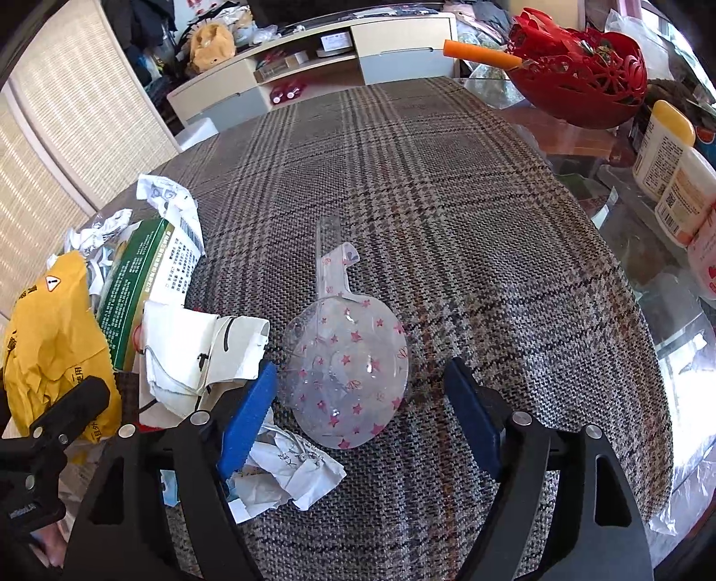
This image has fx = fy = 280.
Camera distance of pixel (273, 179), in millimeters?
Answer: Approximately 226 millimeters.
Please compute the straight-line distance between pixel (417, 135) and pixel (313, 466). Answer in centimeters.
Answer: Approximately 25.6 centimeters.
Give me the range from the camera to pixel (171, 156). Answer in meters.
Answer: Approximately 0.811 meters.
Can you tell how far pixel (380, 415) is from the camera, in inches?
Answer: Approximately 4.1 inches.
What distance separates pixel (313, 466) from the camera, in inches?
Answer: Approximately 3.3 inches.
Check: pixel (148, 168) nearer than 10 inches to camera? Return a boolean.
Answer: False
